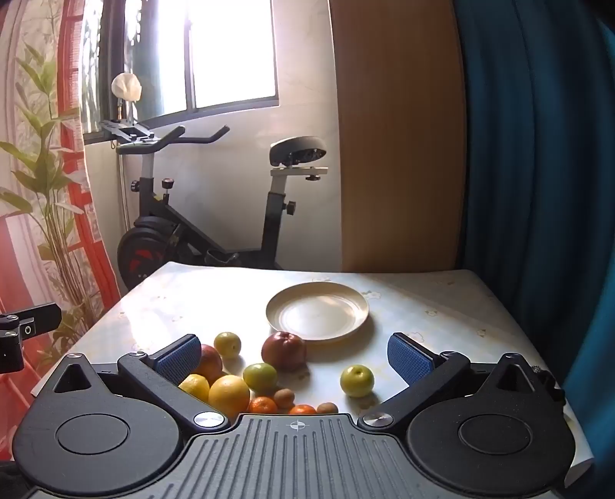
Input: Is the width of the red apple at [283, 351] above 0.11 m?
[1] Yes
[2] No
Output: [2] No
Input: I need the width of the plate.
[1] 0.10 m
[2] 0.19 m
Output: [2] 0.19 m
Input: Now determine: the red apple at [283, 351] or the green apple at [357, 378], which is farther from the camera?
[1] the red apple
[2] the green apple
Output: [1] the red apple
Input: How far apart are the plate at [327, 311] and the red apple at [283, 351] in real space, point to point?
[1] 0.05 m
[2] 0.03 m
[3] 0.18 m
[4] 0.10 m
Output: [3] 0.18 m
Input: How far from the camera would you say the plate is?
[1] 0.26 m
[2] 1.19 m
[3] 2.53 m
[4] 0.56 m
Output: [4] 0.56 m
